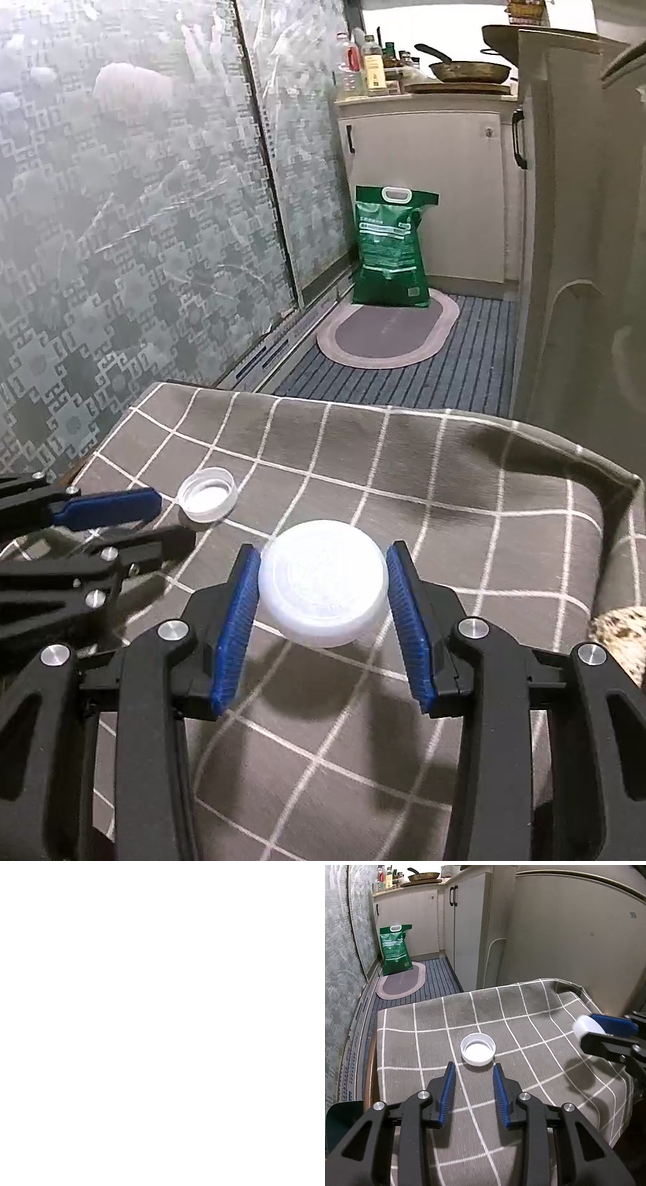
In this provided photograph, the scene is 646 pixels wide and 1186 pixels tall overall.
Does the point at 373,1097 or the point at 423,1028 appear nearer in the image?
the point at 373,1097

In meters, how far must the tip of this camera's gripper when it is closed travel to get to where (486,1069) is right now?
0.01

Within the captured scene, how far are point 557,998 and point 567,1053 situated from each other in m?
0.09

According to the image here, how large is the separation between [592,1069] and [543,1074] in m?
0.06

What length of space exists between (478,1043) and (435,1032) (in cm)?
4.4

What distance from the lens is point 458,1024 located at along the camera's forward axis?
0.517 ft

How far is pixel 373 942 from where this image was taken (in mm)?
895

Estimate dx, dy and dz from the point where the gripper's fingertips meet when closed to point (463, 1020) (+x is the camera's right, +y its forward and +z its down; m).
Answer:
(-0.013, 0.031, -0.043)

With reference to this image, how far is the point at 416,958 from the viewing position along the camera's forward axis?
1193 mm

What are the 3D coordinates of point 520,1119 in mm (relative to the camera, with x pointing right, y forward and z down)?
(19, 65, 47)

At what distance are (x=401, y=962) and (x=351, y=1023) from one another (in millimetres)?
718

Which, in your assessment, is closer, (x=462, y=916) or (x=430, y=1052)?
(x=430, y=1052)

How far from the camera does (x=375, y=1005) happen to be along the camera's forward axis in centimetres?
78.6

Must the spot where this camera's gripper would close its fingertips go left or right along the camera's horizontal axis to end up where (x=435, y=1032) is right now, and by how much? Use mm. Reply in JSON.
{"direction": "left", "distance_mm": 39}

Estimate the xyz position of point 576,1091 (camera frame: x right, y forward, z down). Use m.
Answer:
(0.087, 0.115, 0.060)

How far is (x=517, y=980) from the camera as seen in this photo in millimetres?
442

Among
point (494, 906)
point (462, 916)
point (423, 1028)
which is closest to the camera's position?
point (423, 1028)

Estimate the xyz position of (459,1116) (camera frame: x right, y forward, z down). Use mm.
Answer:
(-18, 98, 68)

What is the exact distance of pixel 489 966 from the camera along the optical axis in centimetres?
53.3

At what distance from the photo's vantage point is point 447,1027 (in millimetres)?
153

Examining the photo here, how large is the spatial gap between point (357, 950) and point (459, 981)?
69.9 centimetres

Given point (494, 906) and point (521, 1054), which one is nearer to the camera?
point (521, 1054)

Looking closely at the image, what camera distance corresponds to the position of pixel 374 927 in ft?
2.74

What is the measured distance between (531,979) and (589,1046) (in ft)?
1.03

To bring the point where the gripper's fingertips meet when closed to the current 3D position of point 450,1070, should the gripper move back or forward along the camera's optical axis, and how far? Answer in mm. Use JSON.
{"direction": "back", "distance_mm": 21}

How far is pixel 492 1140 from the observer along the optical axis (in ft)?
0.27

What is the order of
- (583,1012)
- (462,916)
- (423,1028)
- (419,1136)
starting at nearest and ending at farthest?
(419,1136)
(423,1028)
(583,1012)
(462,916)
